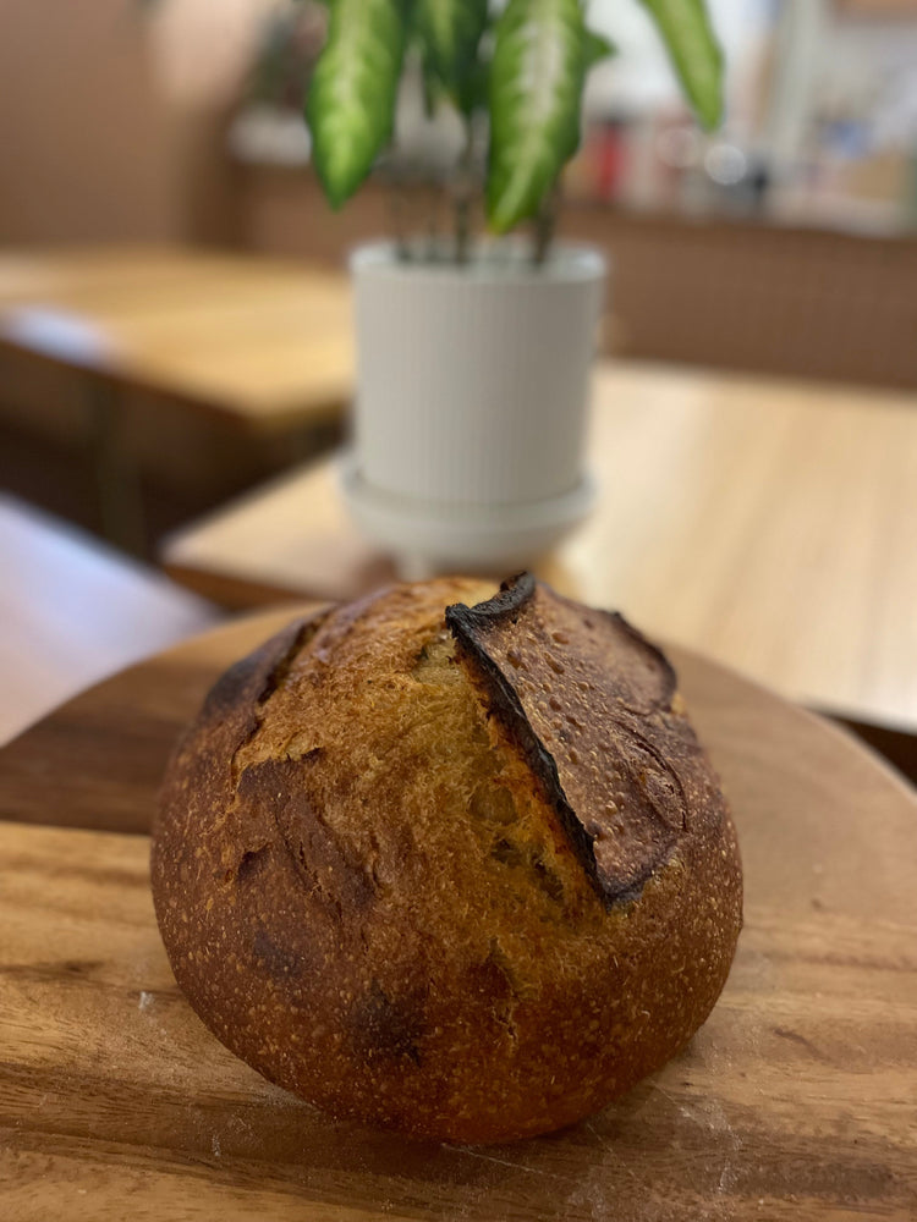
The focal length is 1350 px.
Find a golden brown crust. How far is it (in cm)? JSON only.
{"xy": [451, 864], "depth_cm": 49.5}
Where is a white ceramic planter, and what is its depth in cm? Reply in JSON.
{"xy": [472, 402], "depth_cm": 73.3}
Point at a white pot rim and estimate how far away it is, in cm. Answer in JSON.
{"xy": [483, 263], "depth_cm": 75.0}
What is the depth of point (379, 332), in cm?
73.5
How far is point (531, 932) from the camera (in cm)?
49.0
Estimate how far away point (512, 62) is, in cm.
62.1
